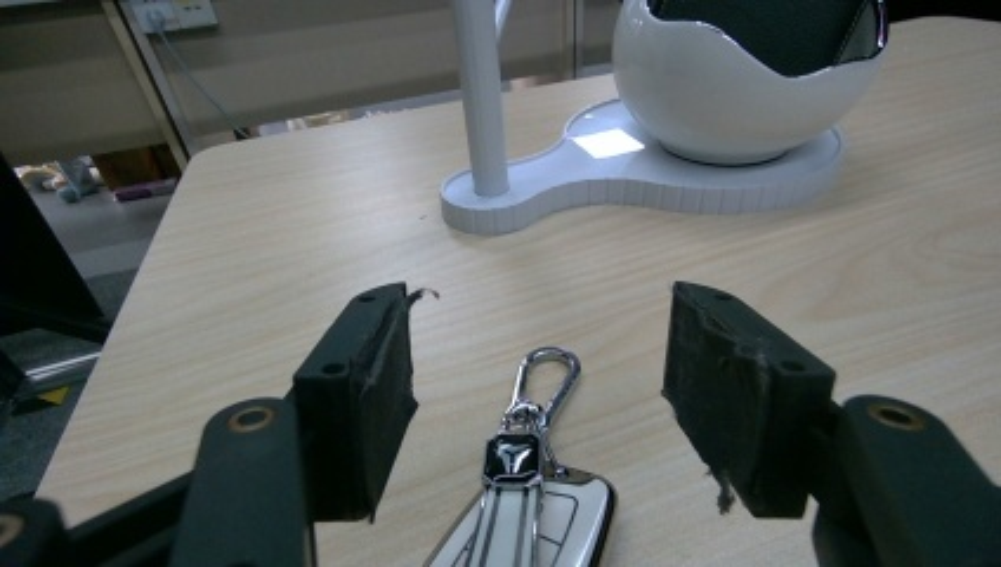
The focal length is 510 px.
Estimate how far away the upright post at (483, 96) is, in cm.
26.2
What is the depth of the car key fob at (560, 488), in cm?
13.2
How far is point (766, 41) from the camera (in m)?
0.26
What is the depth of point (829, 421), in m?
0.07
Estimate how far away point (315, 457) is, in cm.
7.2
